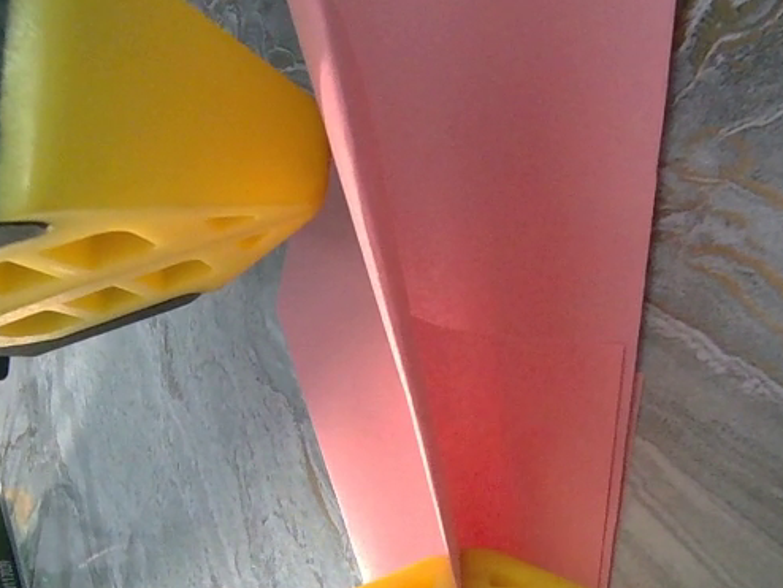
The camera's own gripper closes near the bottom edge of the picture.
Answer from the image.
fingertip move to the pink paper sheet @ (492,99):
right by 1 centimeter, up by 7 centimeters and forward by 4 centimeters
